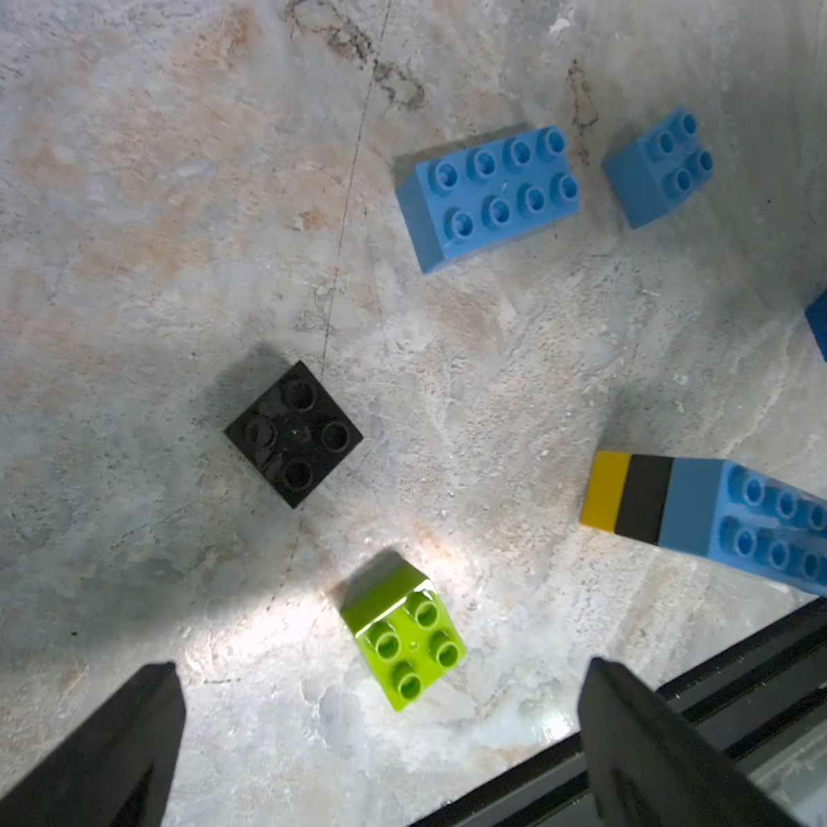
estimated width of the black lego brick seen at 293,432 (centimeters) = 3.0
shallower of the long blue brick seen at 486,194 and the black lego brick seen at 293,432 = black lego brick
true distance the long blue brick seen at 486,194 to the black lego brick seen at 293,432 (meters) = 0.106
